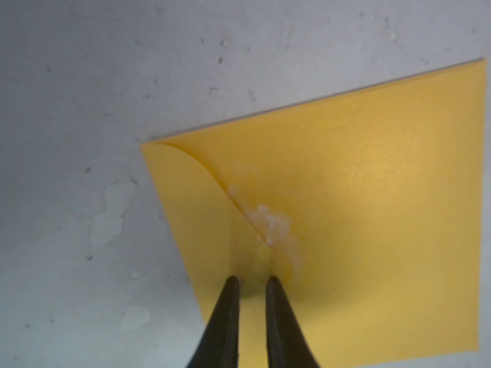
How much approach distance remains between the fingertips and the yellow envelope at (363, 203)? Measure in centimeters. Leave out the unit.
0.7
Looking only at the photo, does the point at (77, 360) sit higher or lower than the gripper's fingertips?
lower
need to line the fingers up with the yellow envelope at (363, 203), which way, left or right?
right
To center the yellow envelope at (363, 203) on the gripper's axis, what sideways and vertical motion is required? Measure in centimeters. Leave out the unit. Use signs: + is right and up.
3.8, 3.5
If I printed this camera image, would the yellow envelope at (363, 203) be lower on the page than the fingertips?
no
